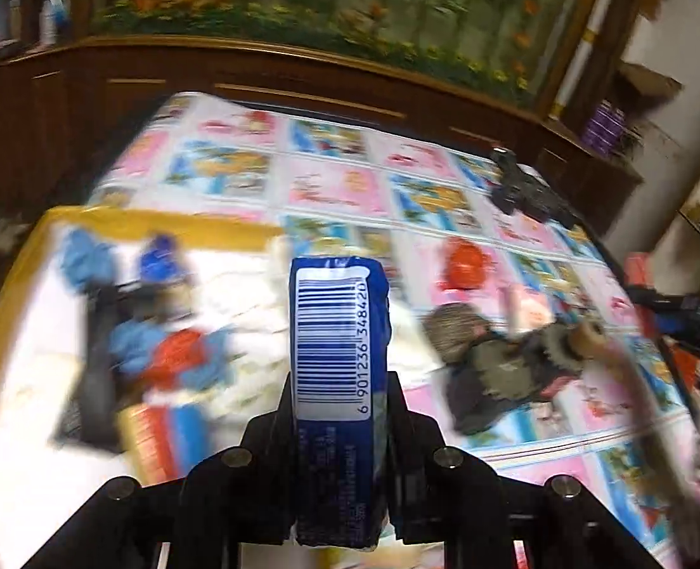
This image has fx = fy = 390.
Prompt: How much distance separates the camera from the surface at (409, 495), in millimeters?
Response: 73 millimeters

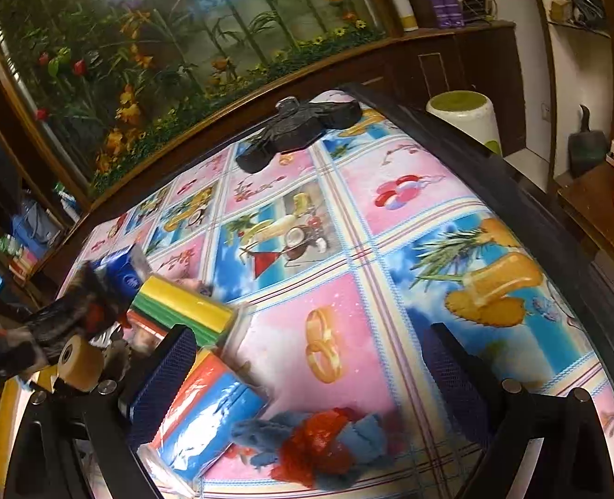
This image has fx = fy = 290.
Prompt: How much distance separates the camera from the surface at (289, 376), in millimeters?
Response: 164 millimeters

